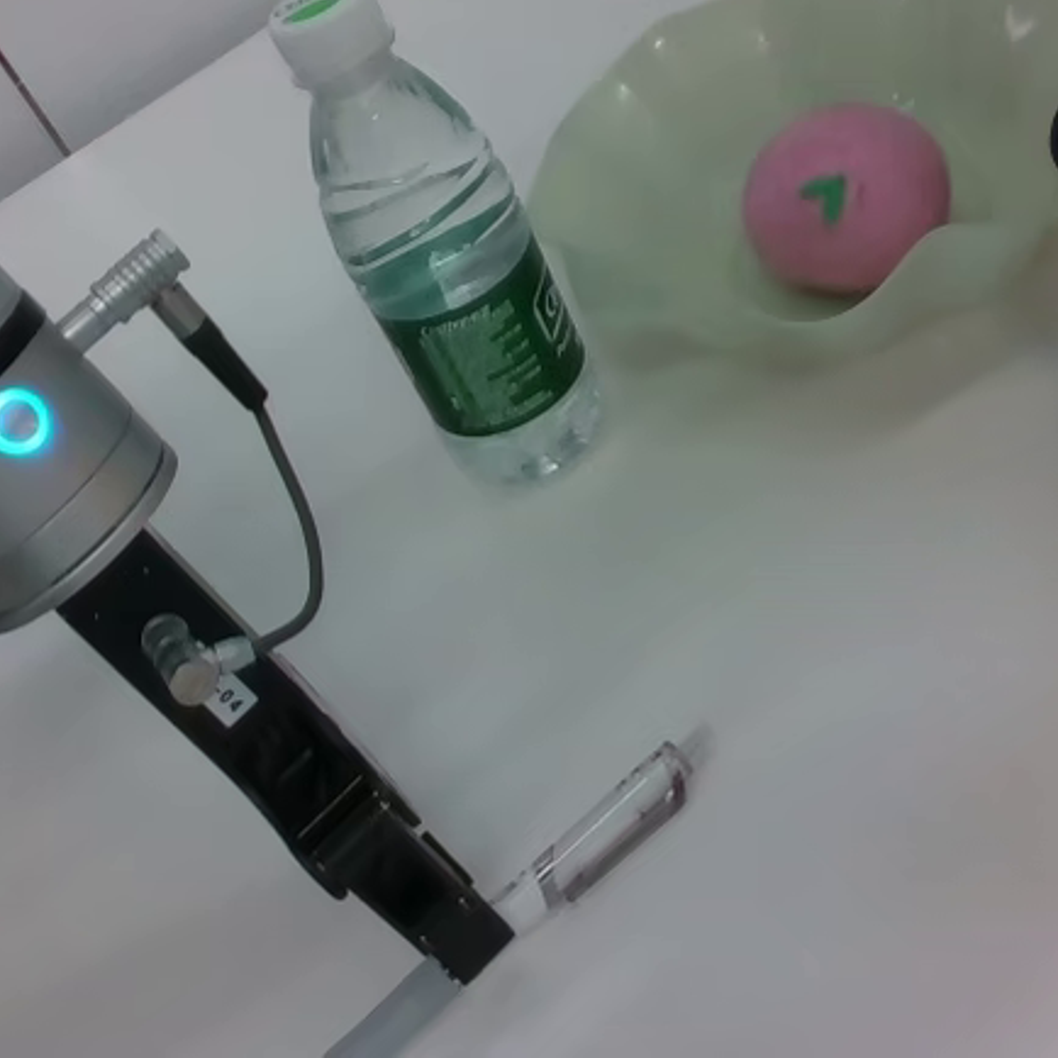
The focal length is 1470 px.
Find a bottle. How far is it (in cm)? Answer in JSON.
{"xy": [444, 257], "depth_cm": 45.6}
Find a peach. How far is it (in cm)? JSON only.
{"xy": [844, 193], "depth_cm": 48.4}
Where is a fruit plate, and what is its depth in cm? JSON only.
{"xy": [639, 86], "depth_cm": 57.8}
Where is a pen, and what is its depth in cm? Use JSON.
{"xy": [603, 827], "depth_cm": 40.0}
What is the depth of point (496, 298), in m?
0.47
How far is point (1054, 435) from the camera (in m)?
0.44
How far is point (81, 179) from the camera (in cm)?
85.5
